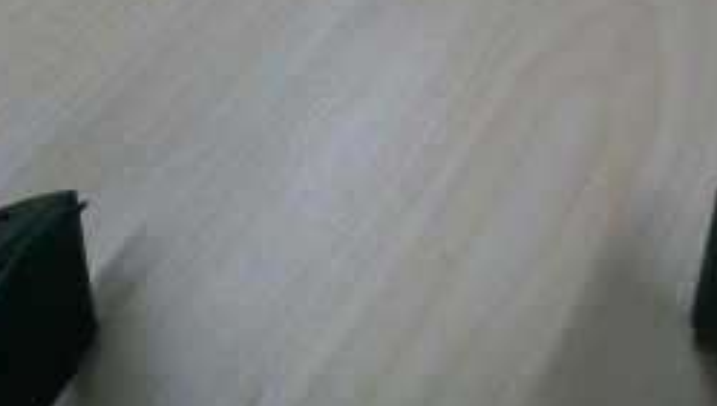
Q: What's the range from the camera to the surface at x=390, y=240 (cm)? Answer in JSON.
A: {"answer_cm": 11.0}
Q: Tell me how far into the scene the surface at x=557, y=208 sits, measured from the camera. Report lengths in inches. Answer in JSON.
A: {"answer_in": 4.5}
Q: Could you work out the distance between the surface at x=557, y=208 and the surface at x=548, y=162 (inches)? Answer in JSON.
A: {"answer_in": 0.4}
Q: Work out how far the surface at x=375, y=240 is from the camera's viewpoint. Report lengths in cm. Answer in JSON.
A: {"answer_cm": 11.0}
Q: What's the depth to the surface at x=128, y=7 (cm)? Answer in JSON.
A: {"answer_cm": 12.7}
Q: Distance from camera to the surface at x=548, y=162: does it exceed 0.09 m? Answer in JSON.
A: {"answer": true}
